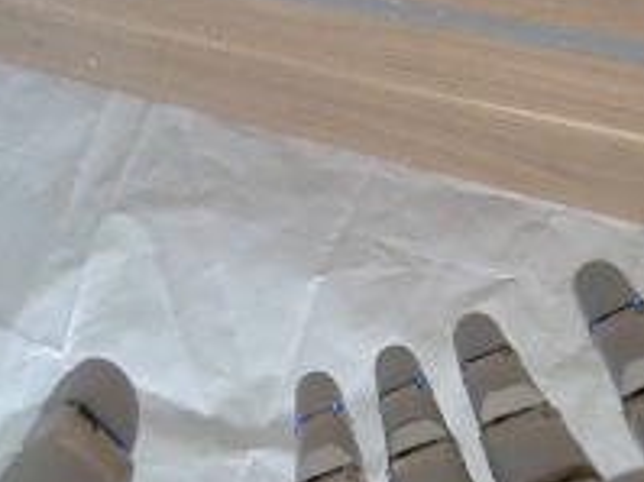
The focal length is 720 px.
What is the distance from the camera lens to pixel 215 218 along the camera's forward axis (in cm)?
65.7

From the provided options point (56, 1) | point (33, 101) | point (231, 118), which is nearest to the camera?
point (56, 1)

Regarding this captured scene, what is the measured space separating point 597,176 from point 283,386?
10.81 inches

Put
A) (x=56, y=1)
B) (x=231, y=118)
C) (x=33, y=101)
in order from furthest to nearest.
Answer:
(x=33, y=101)
(x=231, y=118)
(x=56, y=1)

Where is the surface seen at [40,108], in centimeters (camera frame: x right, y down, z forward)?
(-29.5, -12.3, 77.5)

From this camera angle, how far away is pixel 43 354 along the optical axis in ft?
2.260

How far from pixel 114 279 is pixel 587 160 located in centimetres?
42.6

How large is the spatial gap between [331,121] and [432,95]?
138 millimetres

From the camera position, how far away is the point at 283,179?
647mm

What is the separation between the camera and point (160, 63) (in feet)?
1.986

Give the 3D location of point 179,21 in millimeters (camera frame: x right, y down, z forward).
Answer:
(-94, -130, 495)

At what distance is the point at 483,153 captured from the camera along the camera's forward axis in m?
0.529

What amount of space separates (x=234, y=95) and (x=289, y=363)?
0.682ft

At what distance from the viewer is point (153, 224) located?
67.9 centimetres

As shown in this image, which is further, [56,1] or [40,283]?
[40,283]

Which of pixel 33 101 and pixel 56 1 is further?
pixel 33 101

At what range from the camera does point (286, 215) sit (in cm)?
63.4

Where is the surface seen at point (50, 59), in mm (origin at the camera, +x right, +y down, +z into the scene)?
(-265, -158, 727)

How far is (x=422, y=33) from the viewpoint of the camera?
0.385 metres

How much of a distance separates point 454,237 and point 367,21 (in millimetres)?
230

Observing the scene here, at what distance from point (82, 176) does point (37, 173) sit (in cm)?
6.0

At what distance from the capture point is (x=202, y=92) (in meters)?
0.634
